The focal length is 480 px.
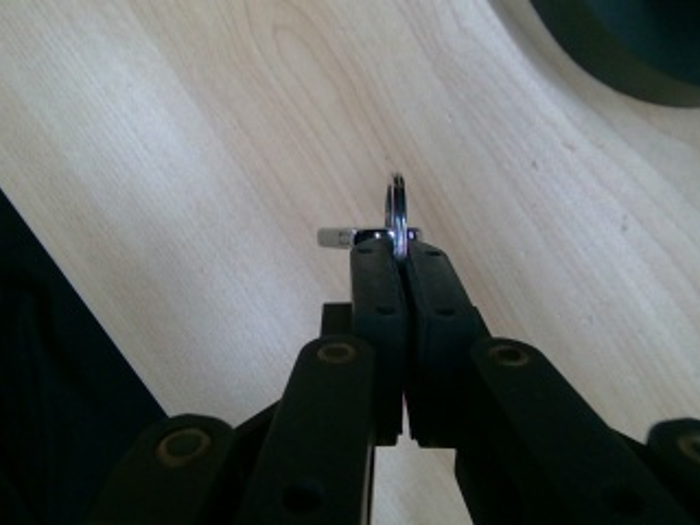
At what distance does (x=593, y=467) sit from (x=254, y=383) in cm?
17.9

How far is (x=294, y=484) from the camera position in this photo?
50 mm

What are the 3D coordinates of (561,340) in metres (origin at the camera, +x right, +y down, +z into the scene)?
(0.093, 0.034, 0.207)

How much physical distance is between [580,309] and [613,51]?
0.339ft

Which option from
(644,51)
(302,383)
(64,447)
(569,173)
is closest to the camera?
(302,383)

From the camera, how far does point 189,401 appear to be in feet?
0.70

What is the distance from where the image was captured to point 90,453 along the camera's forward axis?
0.880 ft

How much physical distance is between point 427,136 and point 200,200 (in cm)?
10.1

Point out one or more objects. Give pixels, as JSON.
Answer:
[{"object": "key ring", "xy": [397, 208]}]

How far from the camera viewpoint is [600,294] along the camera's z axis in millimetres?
204

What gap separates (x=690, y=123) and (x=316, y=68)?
158 mm

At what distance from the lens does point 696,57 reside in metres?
0.18

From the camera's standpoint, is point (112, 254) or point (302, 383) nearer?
point (302, 383)

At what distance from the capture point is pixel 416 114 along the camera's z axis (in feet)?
0.65

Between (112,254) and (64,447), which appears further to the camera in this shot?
(64,447)

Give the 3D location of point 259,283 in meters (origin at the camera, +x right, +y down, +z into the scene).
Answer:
(-0.039, 0.009, 0.208)

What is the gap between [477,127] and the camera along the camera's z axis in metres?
0.20

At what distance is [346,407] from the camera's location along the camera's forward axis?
62mm
